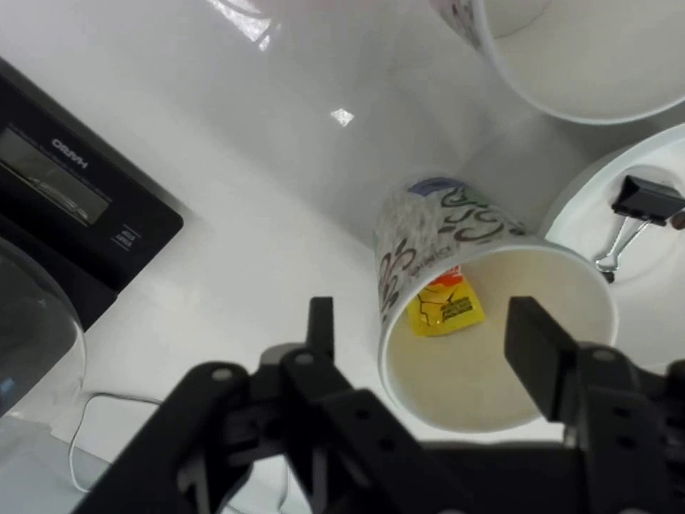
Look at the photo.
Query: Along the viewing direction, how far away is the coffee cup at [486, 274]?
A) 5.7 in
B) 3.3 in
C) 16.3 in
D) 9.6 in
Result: D
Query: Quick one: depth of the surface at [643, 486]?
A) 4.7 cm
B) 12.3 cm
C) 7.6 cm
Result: C
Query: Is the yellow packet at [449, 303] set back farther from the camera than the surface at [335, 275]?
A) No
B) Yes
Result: A
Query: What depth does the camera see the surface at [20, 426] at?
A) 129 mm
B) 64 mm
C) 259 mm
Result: C
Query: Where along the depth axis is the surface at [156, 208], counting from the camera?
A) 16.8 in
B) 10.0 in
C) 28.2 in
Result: B
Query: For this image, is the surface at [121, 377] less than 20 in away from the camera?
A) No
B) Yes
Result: B
